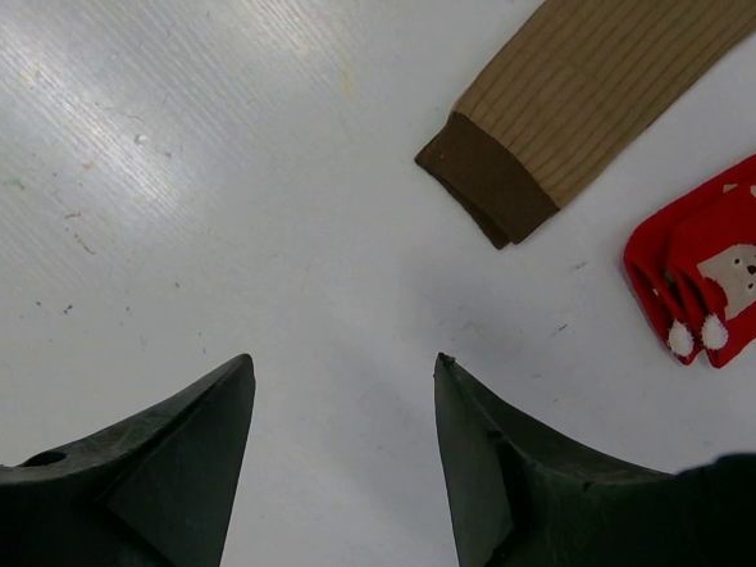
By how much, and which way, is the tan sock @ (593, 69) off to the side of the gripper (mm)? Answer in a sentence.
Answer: To line the gripper up with the tan sock @ (593, 69), it needs to move 113mm to the right.
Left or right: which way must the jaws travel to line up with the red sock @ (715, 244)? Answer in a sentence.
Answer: Horizontally, the red sock @ (715, 244) is offset from the gripper to the right.
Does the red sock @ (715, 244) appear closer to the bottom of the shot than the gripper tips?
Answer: No.
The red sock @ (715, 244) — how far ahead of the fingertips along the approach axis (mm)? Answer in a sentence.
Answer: In the pointing direction, the distance still to close between the jaws and the red sock @ (715, 244) is 106mm.
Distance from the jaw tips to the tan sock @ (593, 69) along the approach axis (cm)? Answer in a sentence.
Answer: In the pointing direction, the distance still to close between the jaws and the tan sock @ (593, 69) is 15.3cm.
